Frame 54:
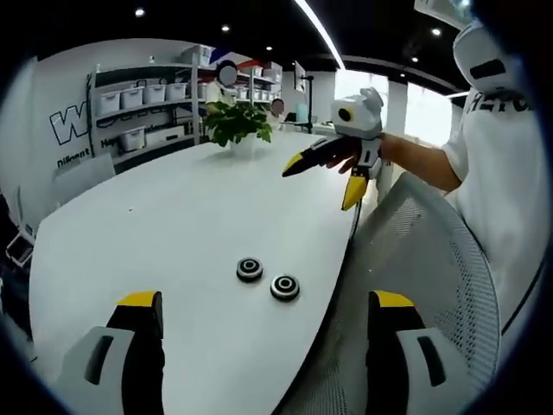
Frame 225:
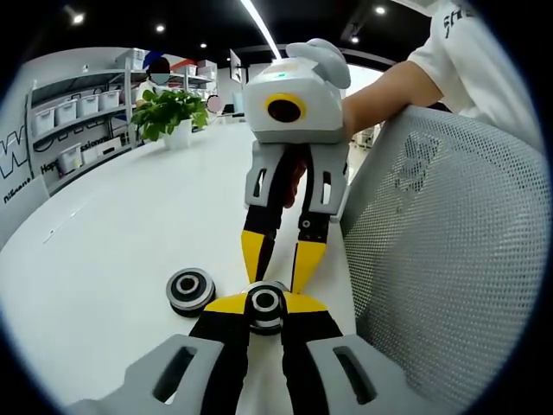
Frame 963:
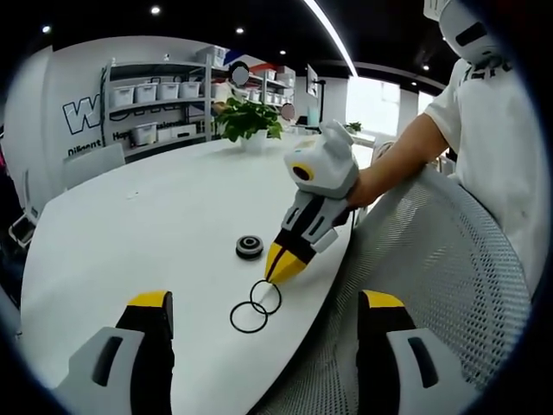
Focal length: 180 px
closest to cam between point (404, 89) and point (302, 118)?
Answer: point (302, 118)
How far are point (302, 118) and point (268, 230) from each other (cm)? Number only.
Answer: 207
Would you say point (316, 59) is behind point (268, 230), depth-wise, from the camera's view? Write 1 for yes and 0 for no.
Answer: 1
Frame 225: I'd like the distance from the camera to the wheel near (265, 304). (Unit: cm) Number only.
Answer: 12
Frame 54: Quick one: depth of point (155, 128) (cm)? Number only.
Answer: 217
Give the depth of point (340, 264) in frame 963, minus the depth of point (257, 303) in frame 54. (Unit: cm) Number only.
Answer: 4
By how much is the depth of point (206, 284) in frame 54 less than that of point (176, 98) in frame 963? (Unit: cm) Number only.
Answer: 146
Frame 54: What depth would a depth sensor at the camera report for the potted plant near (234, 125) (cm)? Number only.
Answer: 82
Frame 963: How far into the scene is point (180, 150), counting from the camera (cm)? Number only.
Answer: 103
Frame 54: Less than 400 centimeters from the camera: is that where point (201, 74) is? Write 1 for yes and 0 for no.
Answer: 1
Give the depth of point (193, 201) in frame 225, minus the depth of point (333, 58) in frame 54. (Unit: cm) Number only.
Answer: -322
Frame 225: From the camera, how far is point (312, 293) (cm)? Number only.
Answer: 15
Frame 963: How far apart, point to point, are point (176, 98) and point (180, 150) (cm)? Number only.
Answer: 135
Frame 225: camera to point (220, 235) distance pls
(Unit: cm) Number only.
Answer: 21
